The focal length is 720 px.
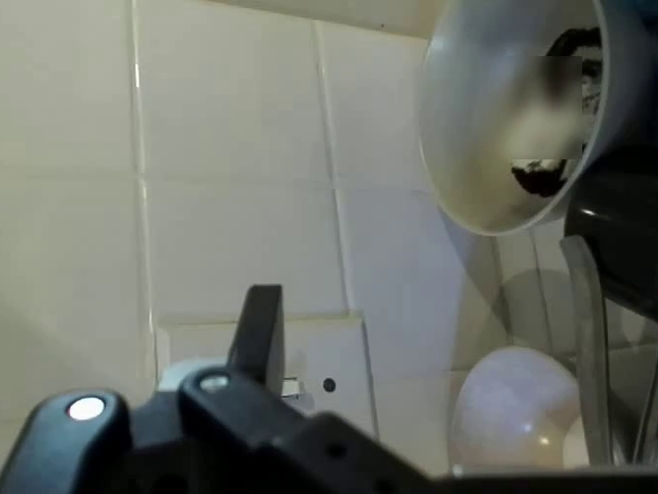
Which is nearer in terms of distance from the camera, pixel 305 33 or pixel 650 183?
pixel 650 183

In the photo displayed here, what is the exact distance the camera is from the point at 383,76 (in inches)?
17.85

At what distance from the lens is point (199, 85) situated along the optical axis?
394mm

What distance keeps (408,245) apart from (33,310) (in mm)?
208

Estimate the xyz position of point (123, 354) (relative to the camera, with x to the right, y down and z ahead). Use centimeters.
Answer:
(-9.6, 5.0, 34.1)

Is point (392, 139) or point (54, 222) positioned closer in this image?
point (54, 222)

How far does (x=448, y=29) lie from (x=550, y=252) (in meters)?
0.144

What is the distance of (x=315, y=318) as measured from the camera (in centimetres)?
38.9

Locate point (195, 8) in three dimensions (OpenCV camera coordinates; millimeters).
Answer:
(-76, -135, 406)

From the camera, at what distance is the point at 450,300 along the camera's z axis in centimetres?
43.3

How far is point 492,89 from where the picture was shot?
0.427 metres

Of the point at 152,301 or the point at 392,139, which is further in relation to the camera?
the point at 392,139

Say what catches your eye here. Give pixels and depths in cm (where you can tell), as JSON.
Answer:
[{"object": "light switch", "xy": [291, 388]}, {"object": "tiled wall", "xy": [7, 252], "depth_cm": 33.0}, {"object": "switch plate", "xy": [330, 350], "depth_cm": 38.4}, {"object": "pale bowl", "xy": [473, 80], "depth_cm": 42.5}]

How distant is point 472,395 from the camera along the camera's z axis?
0.399 meters

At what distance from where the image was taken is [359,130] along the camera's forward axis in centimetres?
43.4

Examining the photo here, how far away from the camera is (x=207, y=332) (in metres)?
0.357

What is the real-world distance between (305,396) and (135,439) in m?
0.263

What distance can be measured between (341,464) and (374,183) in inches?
13.63
